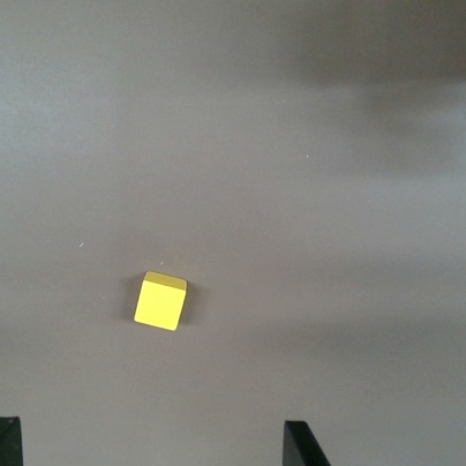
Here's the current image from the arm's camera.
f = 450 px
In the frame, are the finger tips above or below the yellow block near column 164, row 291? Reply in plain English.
The finger tips appear below the yellow block near column 164, row 291 in the frame.

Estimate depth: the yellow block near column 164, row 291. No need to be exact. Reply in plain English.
Its depth is about 50 cm.

